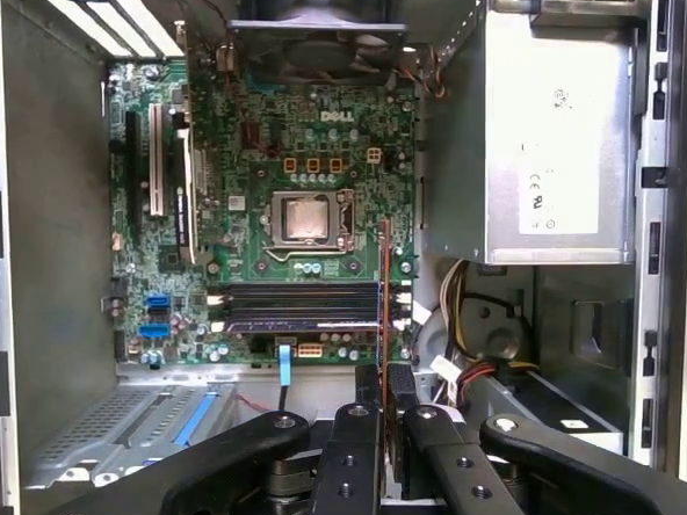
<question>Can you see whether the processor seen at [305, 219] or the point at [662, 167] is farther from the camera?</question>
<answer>The processor seen at [305, 219].</answer>
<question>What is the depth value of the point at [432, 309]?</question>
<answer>38.9 cm.</answer>
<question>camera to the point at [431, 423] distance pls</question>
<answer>11.3 cm.</answer>
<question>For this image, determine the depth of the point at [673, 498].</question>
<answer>7.8 cm.</answer>
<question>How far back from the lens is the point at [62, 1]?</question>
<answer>27.7 cm.</answer>
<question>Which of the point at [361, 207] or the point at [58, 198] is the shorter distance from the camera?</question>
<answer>The point at [58, 198].</answer>
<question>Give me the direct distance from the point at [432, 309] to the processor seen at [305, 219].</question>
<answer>13.0 cm.</answer>
